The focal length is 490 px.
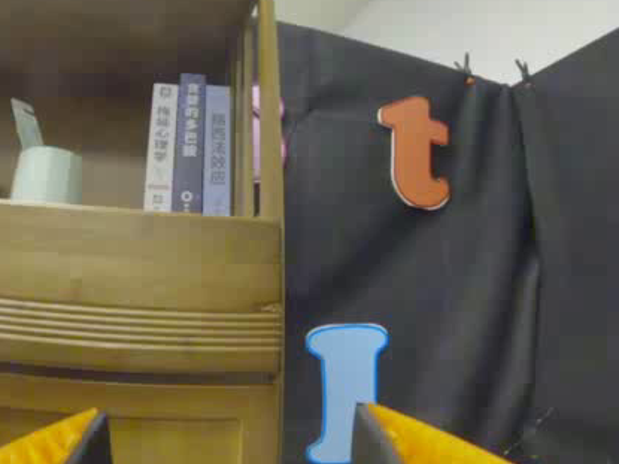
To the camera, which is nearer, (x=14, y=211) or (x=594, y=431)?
(x=14, y=211)

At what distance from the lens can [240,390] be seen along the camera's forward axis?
35.0 cm

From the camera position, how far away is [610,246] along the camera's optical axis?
2.537 ft

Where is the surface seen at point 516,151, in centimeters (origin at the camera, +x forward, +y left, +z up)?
(107.2, -51.1, 21.3)

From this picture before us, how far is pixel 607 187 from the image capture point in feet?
2.637

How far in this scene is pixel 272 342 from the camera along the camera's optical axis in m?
0.370

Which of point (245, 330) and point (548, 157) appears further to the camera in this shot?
point (548, 157)

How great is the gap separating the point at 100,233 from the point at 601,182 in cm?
89.2

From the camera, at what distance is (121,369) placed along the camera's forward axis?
322 mm

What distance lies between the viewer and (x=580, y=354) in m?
0.764

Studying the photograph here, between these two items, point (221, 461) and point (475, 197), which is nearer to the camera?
point (221, 461)

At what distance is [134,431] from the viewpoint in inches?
12.23

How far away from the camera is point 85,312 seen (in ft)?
1.062

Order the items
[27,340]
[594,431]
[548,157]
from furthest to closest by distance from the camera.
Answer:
[548,157], [594,431], [27,340]

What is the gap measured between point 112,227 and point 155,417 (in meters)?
0.170

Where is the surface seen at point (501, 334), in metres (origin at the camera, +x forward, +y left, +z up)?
(0.959, -0.424, -0.251)

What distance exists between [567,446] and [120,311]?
0.830 meters

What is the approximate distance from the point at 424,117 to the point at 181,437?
97.6 cm

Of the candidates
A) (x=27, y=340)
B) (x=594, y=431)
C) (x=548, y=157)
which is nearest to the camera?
(x=27, y=340)

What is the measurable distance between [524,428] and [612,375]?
220mm

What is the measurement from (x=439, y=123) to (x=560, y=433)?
2.691ft

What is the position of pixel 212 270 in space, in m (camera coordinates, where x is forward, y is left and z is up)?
(0.369, 0.076, -0.035)

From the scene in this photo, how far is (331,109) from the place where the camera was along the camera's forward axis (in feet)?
3.342
